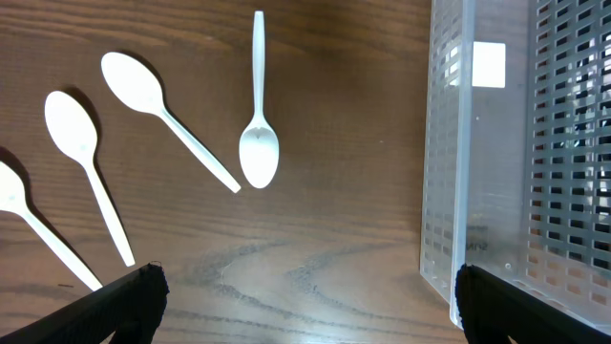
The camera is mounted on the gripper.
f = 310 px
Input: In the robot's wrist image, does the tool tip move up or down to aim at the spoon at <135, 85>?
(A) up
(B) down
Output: A
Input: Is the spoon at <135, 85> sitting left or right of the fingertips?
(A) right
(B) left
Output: B
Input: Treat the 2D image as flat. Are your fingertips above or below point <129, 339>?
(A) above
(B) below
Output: A
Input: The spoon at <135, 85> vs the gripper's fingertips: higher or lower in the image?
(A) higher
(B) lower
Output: A
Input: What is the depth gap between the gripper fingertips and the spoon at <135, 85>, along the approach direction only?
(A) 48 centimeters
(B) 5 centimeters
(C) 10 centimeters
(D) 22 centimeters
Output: D
